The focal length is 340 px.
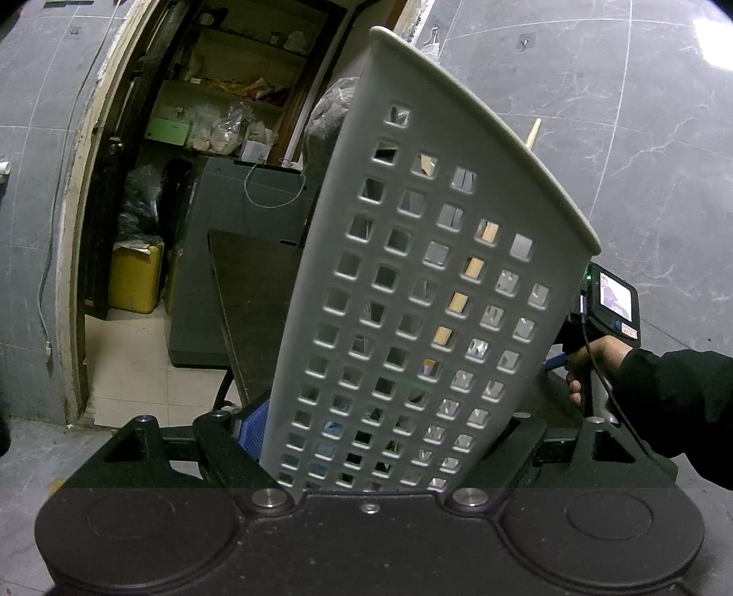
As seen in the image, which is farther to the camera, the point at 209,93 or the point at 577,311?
the point at 209,93

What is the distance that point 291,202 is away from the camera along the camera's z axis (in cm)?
123.4

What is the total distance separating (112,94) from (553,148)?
1035 millimetres

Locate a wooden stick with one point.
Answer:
(532, 133)

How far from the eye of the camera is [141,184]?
141.0 centimetres

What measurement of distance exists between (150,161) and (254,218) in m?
1.062

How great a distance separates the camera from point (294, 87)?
1771 mm

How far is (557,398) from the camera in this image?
0.412 m

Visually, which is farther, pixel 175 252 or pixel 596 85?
pixel 175 252

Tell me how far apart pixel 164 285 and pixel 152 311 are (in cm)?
16.0

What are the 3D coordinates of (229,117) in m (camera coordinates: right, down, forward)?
(-0.824, -1.238, 1.714)

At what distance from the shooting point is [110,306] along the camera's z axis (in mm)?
1479

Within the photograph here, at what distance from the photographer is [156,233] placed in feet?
4.977

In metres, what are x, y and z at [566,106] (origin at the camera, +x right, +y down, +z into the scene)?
(0.414, -0.443, 0.519)

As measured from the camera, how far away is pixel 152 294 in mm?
1555

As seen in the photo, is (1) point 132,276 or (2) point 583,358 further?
(1) point 132,276

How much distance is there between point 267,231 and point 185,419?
76.1 cm

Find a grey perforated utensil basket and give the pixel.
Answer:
[426,275]

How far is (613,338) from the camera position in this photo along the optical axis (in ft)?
1.005
